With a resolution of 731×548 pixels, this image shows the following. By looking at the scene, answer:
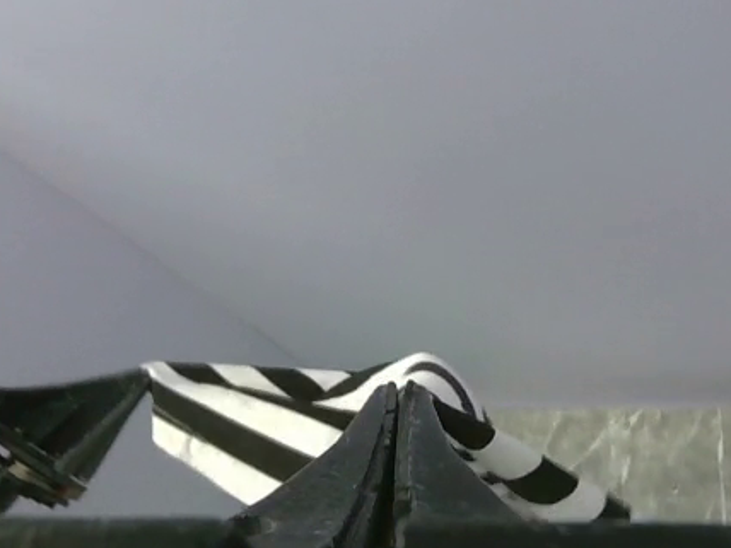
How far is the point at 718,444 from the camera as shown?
2.066ft

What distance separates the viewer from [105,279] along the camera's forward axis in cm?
85.7

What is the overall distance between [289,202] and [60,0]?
24.6 cm

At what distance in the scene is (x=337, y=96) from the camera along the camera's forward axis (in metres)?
0.529

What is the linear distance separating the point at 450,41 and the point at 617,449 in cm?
48.3

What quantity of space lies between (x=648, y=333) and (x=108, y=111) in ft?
1.806

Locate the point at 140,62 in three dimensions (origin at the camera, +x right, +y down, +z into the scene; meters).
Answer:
(-0.185, -0.175, 0.586)

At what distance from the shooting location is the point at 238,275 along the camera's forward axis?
0.857 metres

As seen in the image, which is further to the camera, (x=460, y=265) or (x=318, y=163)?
(x=460, y=265)

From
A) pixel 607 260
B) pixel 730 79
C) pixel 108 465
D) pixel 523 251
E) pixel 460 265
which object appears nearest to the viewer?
pixel 730 79

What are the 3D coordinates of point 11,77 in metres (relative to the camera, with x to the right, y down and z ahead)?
(-0.335, -0.186, 0.678)

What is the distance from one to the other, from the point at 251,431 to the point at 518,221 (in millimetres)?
357

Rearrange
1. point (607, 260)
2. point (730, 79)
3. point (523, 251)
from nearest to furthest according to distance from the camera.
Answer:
point (730, 79), point (607, 260), point (523, 251)

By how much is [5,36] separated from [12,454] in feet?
1.307

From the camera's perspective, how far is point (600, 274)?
22.41 inches

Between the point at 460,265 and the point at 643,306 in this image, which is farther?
the point at 460,265

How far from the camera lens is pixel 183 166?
27.23 inches

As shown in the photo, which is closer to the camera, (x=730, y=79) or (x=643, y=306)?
(x=730, y=79)

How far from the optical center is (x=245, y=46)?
1.725ft

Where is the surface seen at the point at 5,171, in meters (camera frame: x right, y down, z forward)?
(-0.404, -0.114, 0.798)

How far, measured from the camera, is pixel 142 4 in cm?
53.1

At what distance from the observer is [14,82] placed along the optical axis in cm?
68.4

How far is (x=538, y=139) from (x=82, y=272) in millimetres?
596
